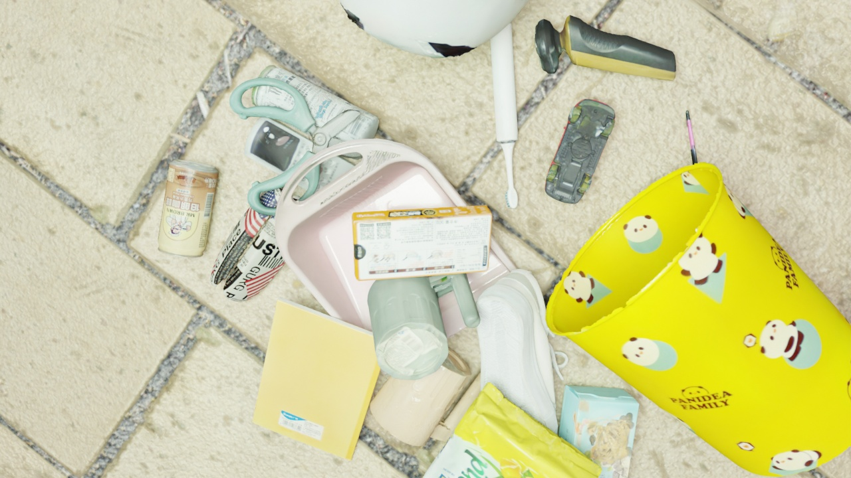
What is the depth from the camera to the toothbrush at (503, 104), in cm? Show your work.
Opposite edges: (500, 31), (511, 208)
Actual size across the view ≈ 21.1 cm
Apparent size = √((511 − 500)² + (208 − 31)²) = 177 px
Focal length ≈ 610 px
Distance from the camera = focal length × actual size ÷ apparent size = 610 × 21.1 ÷ 177 = 72.7 cm
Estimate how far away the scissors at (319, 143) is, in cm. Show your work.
Opposite edges: (274, 78), (274, 215)
Actual size across the view ≈ 15.9 cm
Apparent size = 215 − 78 = 137 px
Distance from the camera = focal length × actual size ÷ apparent size = 610 × 15.9 ÷ 137 = 70.8 cm
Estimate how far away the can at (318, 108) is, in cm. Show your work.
Opposite edges: (259, 75), (374, 137)
Actual size across the view ≈ 15.8 cm
Apparent size = √((374 − 259)² + (137 − 75)²) = 131 px
Distance from the camera = focal length × actual size ÷ apparent size = 610 × 15.8 ÷ 131 = 73.6 cm
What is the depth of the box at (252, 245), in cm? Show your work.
Opposite edges: (279, 190), (217, 285)
Actual size across the view ≈ 14.3 cm
Apparent size = √((279 − 217)² + (285 − 190)²) = 113 px
Distance from the camera = focal length × actual size ÷ apparent size = 610 × 14.3 ÷ 113 = 77.2 cm
